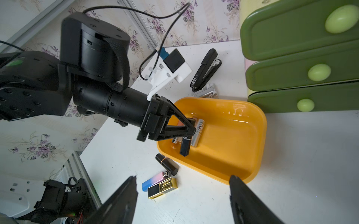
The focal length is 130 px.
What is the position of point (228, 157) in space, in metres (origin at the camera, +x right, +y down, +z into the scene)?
(0.112, 0.100, 0.293)

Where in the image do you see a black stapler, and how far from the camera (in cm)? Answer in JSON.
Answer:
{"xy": [206, 69], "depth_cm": 43.5}

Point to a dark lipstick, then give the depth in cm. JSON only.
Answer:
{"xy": [184, 147], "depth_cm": 26.4}

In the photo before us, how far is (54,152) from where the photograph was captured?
59.1 cm

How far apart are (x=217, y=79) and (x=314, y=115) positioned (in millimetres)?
258

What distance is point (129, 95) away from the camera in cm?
19.6

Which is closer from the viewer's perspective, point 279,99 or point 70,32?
point 70,32

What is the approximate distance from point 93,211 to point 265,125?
53.0cm

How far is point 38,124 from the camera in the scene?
0.537 m

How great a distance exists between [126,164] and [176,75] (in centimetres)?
36.9

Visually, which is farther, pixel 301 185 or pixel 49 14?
pixel 49 14

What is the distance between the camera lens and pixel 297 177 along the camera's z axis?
227 mm

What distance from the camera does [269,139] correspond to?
0.276 m

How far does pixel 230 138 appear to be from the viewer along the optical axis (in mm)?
312

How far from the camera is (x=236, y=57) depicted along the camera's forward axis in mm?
448

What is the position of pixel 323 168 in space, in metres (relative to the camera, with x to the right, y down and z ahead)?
(0.248, 0.093, 0.218)

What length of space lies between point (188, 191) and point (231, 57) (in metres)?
0.427

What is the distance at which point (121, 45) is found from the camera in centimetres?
15.7

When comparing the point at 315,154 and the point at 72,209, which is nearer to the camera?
the point at 315,154
